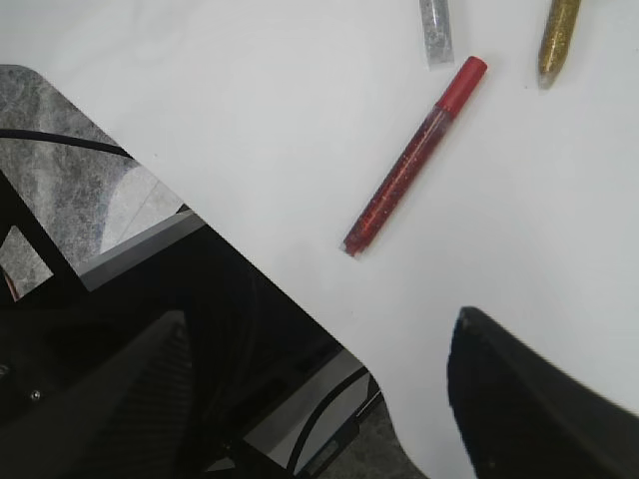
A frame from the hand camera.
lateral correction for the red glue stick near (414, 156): right
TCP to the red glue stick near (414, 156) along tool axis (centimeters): 17
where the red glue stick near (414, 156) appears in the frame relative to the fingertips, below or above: above
